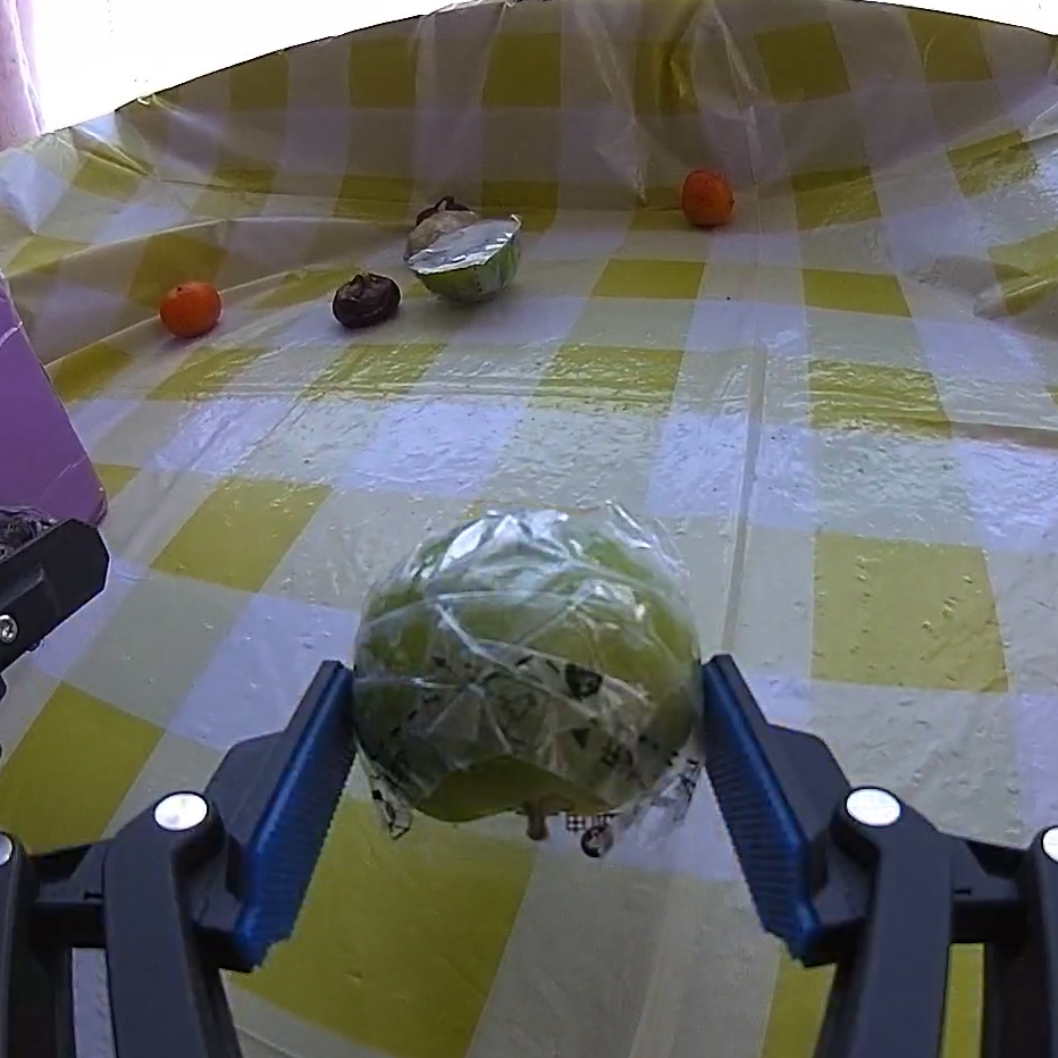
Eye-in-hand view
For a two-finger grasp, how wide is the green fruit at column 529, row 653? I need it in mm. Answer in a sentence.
From the image, the width of the green fruit at column 529, row 653 is estimated at 54 millimetres.
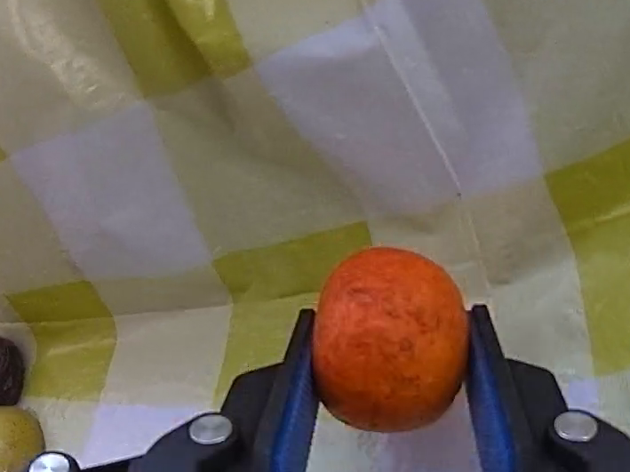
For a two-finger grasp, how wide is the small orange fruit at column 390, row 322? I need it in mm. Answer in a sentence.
From the image, the width of the small orange fruit at column 390, row 322 is estimated at 29 millimetres.
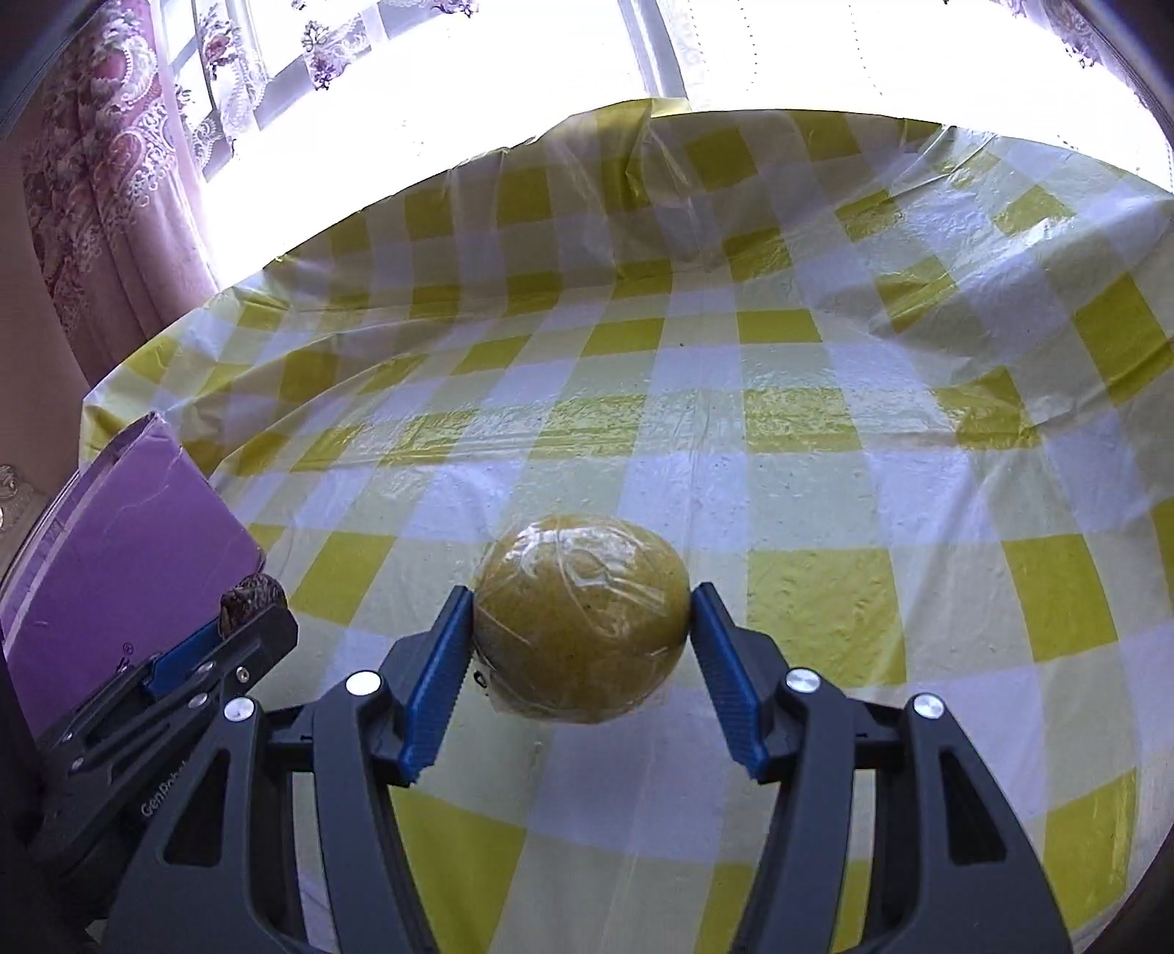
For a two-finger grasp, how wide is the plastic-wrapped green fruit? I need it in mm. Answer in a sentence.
From the image, the width of the plastic-wrapped green fruit is estimated at 53 millimetres.
